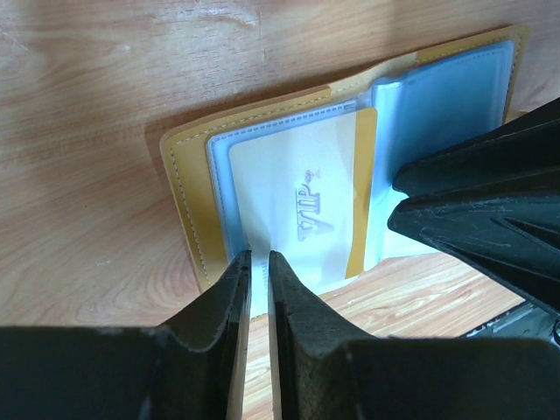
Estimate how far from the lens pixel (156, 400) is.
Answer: 3.0 cm
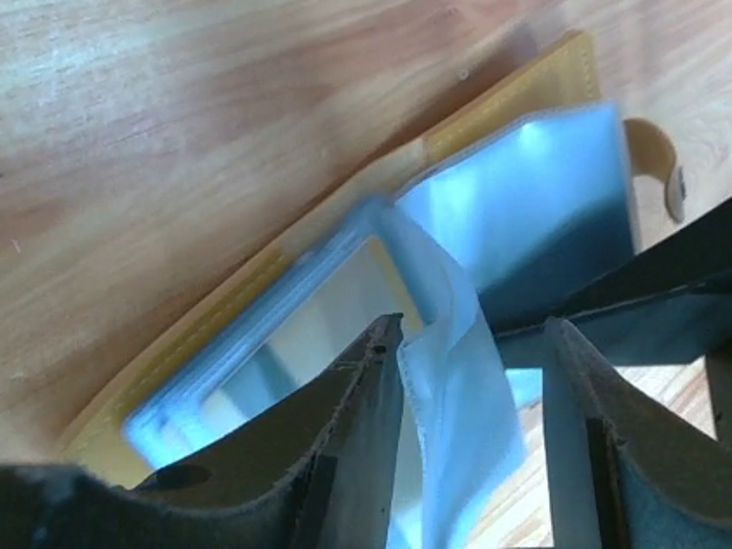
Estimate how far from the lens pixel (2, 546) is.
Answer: 3.4 cm
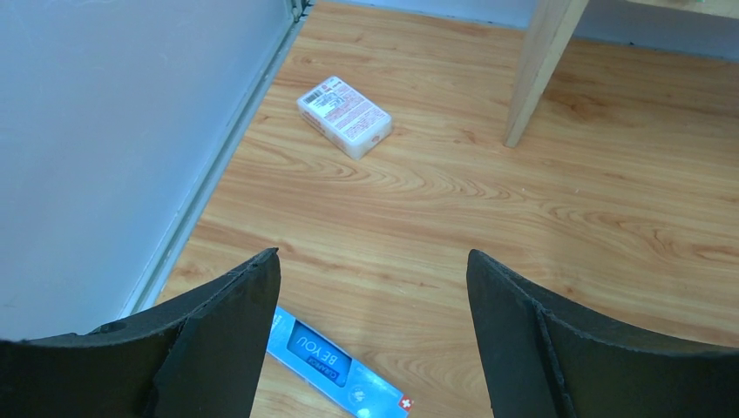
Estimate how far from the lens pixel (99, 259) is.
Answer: 38.1 cm
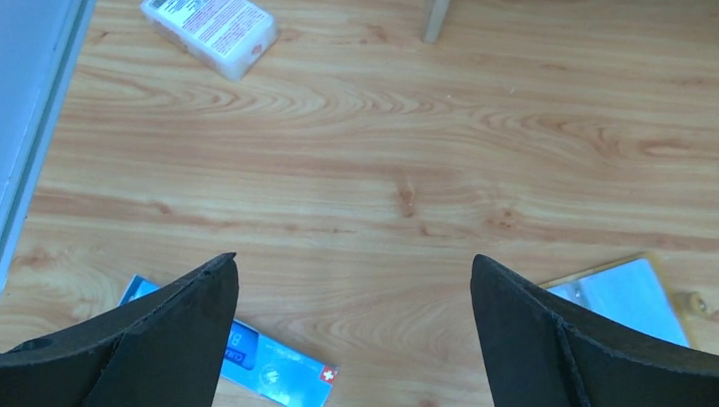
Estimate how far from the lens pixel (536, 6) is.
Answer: 46.7 cm
